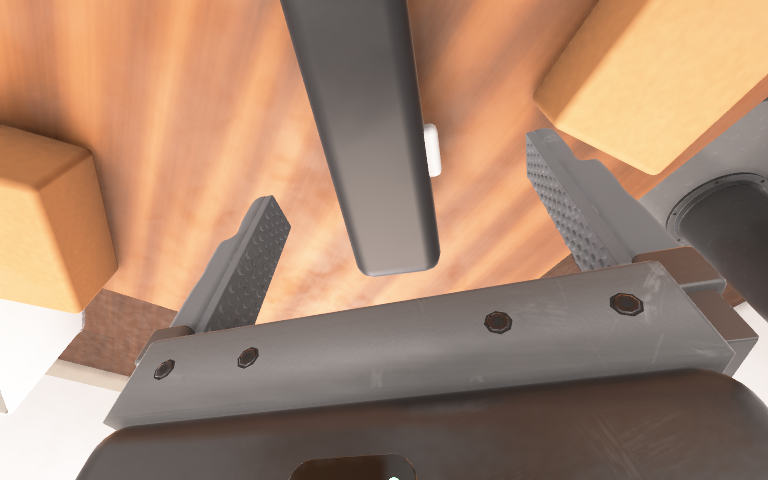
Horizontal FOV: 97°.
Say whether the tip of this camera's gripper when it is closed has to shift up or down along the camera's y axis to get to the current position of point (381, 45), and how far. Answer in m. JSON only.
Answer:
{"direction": "up", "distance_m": 0.067}

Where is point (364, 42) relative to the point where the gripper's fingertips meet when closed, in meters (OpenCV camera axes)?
(-0.014, -0.069, 0.010)

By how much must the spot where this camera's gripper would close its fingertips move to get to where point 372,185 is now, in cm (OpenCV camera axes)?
(-1.2, -0.7, 4.8)

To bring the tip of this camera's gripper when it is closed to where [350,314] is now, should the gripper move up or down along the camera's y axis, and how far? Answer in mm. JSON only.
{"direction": "down", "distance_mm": 40}

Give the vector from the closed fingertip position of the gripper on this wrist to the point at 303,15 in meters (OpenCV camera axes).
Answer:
(-0.042, -0.079, 0.005)

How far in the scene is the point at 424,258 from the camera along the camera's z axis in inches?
8.90

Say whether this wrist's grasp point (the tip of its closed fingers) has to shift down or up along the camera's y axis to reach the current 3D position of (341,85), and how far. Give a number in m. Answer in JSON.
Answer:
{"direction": "up", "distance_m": 0.053}

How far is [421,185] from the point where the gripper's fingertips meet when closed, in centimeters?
5.1

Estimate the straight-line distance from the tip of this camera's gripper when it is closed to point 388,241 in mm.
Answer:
73

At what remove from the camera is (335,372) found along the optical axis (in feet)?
0.206

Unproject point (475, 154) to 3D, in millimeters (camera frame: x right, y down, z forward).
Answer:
(68, -64, 257)

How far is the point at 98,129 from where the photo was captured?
9.97 inches

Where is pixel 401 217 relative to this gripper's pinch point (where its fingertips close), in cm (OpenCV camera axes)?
(0.6, 1.1, 5.8)

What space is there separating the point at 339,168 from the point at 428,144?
0.052m

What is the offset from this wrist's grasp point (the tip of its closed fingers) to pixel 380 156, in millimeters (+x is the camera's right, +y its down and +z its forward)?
(-7, -22, 39)

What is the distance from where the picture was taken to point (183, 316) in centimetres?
10.7

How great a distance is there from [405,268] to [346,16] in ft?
0.479

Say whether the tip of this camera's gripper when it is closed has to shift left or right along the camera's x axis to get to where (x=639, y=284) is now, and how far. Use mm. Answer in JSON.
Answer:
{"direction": "right", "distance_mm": 39}

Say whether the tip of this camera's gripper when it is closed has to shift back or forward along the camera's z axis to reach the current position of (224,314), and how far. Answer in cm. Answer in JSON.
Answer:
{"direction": "back", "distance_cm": 4.2}

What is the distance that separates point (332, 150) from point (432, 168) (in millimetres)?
59
